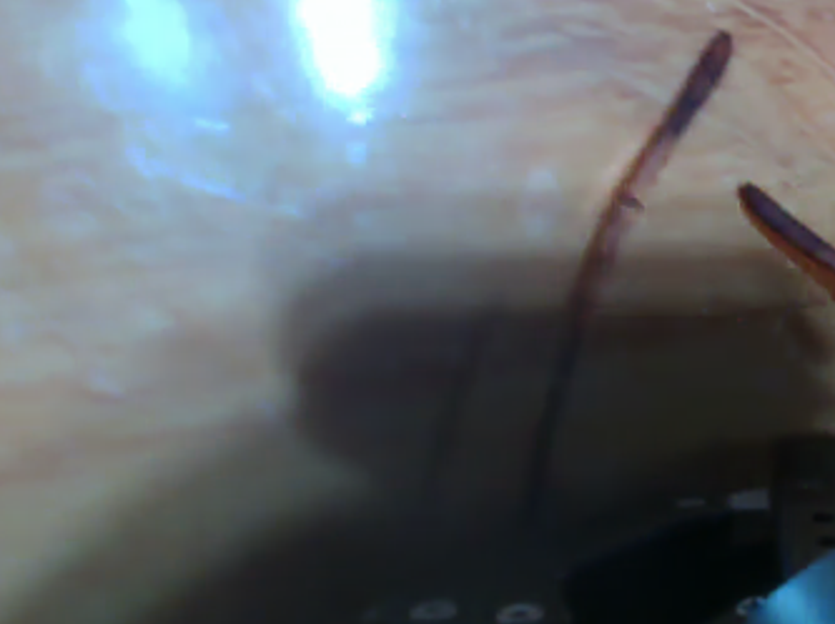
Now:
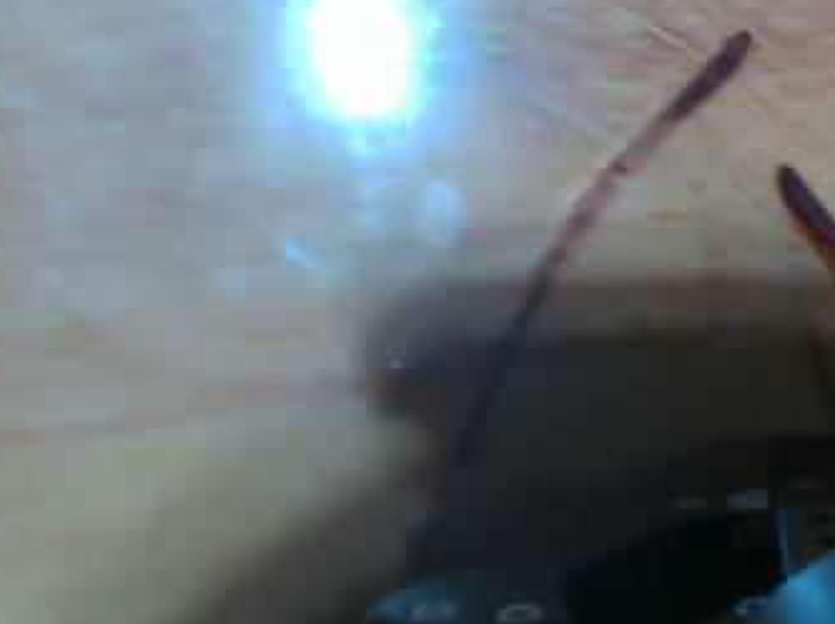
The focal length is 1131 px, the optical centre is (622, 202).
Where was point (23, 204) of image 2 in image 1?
[130, 207]
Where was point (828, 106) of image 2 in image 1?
out of view
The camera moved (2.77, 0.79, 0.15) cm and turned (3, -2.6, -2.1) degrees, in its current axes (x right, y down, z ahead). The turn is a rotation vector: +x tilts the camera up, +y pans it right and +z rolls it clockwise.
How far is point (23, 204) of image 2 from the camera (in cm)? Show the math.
In image 1: (130, 207)
Lens distortion: small
Without the rotation = (130, 207) rotated by (-3, 2.6, 2.1) degrees = (188, 249)
Shift in x = 188 − 23 = 165 px
Pixels from centre = 188 − 622 = -434 px
Depth = (focal length × move right − pixels from centre × move ahead) ÷ shift = (1131 × 2.77 − (-434) × 0.15) ÷ 165 = (3132.87 − (-65.1)) ÷ 165 = 3197.97 ÷ 165 = 19.4 cm
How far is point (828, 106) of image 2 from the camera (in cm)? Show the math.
In image 1: out of view, so can't triangulate
Depth ≈ 22.2 cm
